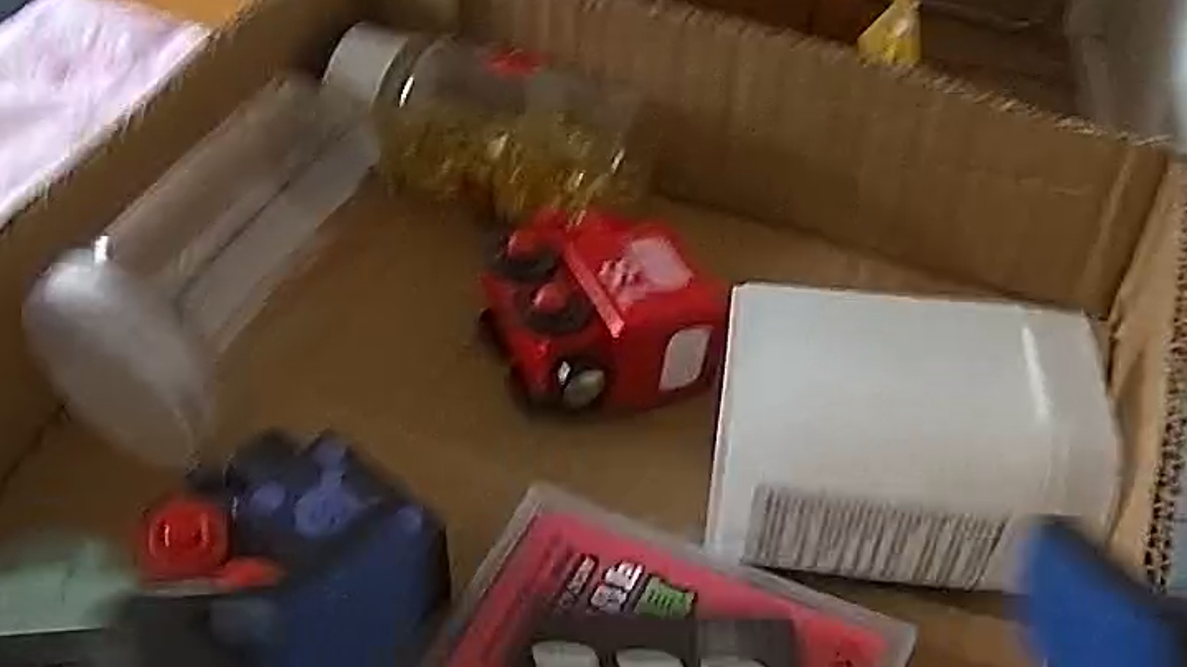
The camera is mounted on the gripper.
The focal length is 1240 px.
Operator: What distance separates the cardboard box seen at (806, 160) from the white plastic container seen at (889, 436)? I need it in mm. Digits only.
Robot: 125
Operator: Who's farther from the camera here, the cardboard box seen at (806, 160) or the white plastic container seen at (889, 436)?
Robot: cardboard box
Operator: Does the width of the white plastic container seen at (889, 436) exceed 200 millimetres? (Y/N)
Robot: N
